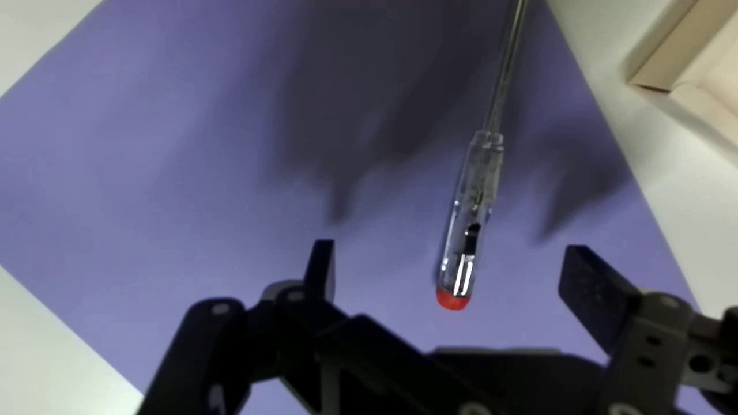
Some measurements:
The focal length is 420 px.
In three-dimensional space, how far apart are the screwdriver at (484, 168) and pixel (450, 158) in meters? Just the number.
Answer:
0.014
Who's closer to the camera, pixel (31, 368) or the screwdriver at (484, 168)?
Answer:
screwdriver at (484, 168)
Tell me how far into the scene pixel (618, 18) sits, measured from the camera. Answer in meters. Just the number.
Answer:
0.155
